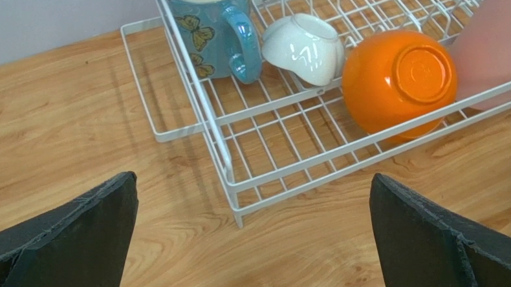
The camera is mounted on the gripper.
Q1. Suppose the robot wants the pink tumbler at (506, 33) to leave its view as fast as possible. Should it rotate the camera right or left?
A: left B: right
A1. A

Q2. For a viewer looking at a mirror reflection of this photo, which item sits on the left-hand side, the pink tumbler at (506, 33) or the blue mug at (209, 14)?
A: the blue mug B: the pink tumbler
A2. B

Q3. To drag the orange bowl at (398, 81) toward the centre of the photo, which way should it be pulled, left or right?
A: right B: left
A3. B

